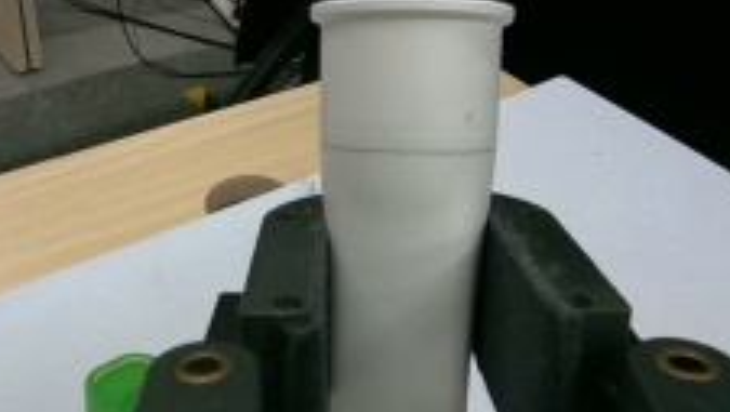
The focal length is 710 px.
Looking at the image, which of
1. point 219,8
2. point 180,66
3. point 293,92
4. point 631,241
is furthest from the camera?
point 219,8

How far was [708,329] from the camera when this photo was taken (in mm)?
324

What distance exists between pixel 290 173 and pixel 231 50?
1534 mm

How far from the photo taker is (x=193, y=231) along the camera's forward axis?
0.319m

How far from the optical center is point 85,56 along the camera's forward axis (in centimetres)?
173.2

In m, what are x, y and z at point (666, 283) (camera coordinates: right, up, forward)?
(0.146, -0.038, 0.345)

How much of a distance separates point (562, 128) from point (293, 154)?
0.552 feet

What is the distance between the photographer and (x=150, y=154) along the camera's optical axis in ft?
1.282

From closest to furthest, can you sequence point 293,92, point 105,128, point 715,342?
point 715,342 < point 293,92 < point 105,128

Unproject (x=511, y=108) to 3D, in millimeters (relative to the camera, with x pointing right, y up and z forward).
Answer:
(92, 62, 450)

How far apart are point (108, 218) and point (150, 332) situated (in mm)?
96

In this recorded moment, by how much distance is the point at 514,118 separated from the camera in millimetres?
441

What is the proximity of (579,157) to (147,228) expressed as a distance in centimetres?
24.8

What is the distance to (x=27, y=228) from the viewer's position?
330 millimetres

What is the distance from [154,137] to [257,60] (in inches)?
40.80

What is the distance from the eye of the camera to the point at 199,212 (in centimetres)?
36.2

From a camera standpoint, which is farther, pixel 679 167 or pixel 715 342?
pixel 679 167

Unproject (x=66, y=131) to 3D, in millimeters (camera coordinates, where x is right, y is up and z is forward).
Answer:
(-643, 161, 1493)

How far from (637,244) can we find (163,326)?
0.777ft

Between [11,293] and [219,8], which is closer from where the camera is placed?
[11,293]

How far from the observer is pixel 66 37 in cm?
178.9

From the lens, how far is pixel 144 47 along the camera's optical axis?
5.931ft

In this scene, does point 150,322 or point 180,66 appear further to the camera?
point 180,66
